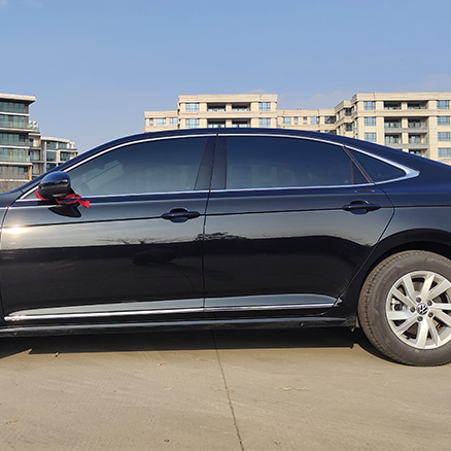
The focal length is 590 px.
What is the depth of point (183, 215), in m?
3.333
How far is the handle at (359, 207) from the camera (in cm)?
341.2
